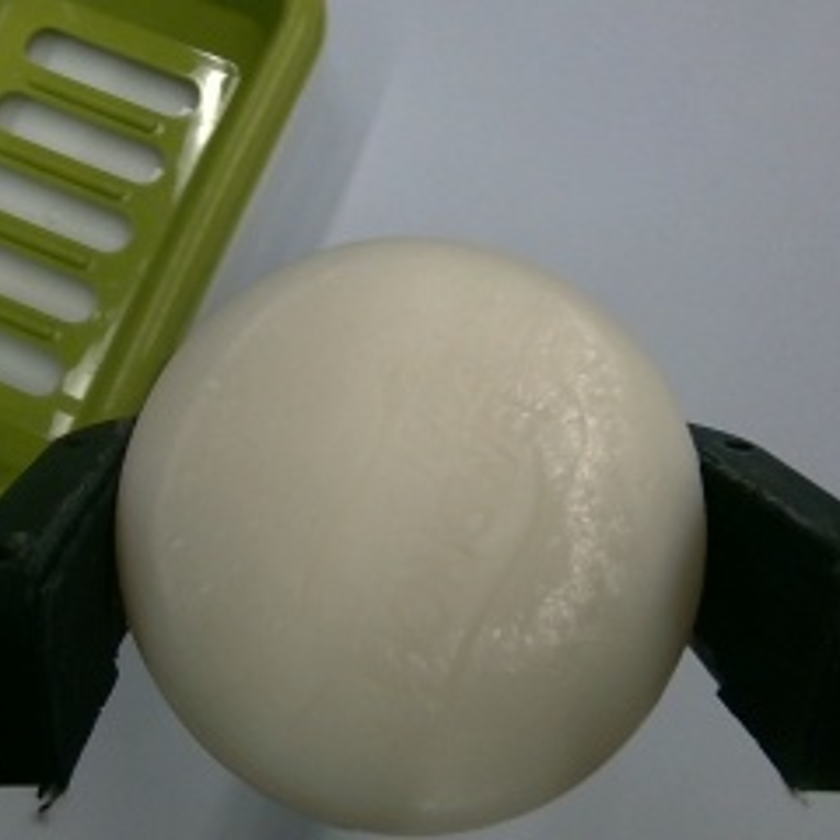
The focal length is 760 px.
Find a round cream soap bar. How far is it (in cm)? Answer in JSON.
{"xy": [414, 509], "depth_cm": 7.5}
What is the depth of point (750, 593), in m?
0.078
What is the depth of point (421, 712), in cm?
7.2
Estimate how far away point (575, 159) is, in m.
0.184
